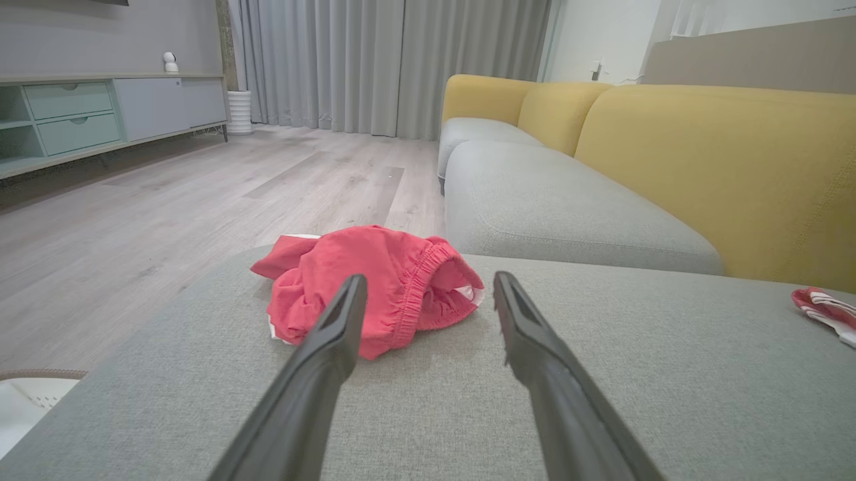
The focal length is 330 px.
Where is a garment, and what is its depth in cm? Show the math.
Pixel: (426, 288)
Edge pixels: (360, 226), (377, 356)
Size in pixels = √((377 - 360)² + (356 - 226)²) = 131 px
Real size ≈ 10.8 cm
Distance from the camera = focal length × real size / size in pixels = 330 × 10.8 / 131 = 27.2 cm
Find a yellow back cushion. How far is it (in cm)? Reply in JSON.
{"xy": [732, 154], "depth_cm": 73.6}
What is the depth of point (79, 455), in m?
0.194
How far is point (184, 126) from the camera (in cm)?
210.0
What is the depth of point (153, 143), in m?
2.364
